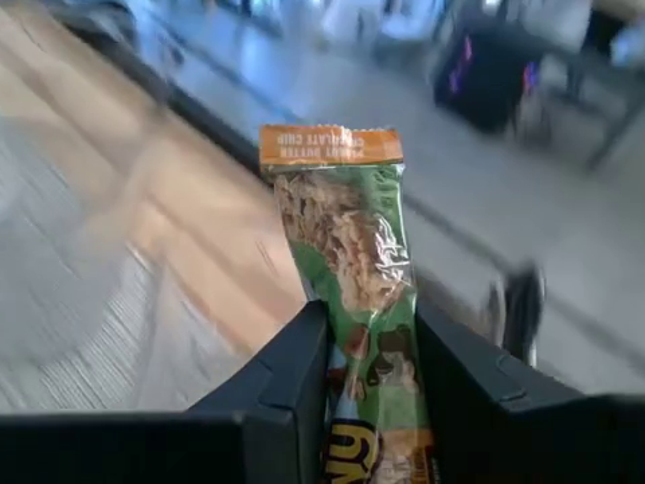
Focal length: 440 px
the point at [432, 49] distance from lens = 3.15 m
the point at [304, 114] distance from lens = 2.26 m
the point at [379, 46] depth value = 3.18 m
the point at [452, 242] camera distance = 1.78 m
